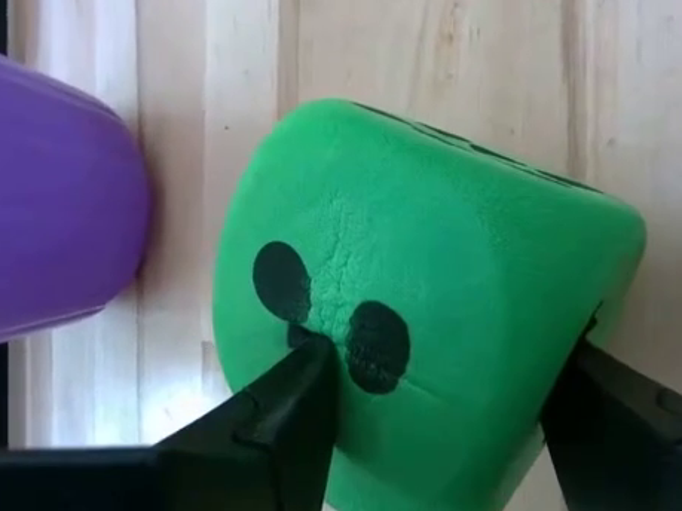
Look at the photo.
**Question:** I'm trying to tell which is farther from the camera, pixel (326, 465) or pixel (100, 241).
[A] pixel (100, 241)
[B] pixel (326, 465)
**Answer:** A

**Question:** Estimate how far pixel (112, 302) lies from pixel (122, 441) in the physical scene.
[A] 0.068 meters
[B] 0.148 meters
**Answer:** A

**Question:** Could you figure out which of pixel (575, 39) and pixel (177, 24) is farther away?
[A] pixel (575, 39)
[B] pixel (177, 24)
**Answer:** B

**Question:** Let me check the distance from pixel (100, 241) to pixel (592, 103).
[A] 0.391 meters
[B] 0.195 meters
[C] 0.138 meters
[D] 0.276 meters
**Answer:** B

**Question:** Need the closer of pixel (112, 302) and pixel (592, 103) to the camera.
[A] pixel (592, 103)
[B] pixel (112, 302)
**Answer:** A

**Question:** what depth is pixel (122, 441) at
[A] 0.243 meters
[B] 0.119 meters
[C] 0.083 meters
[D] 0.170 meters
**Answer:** A

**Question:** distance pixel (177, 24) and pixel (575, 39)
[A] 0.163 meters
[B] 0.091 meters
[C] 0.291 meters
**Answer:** A

